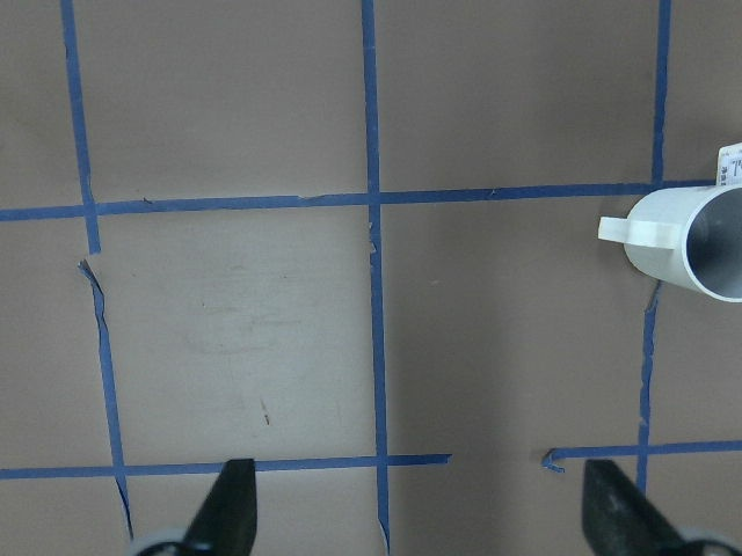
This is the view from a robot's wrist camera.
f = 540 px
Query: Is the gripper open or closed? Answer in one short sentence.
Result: The gripper is open, with its two dark fingers spread apart.
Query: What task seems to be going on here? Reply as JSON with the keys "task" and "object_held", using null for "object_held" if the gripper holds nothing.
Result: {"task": "possibly reaching for or handling the white cup", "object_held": null}
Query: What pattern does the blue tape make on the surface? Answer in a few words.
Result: A grid of rectangles
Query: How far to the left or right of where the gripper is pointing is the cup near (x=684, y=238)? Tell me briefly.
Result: Best guess: 19.9 cm right.
